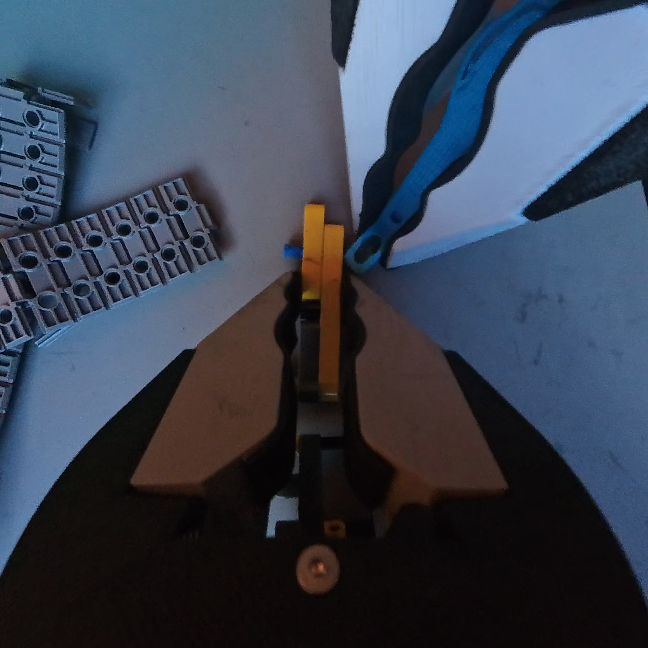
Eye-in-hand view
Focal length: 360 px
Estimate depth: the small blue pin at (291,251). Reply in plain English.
I'd say 147 millimetres.

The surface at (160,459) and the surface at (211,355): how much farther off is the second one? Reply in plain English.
by 24 millimetres

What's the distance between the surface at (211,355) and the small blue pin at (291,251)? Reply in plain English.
Around 67 millimetres.

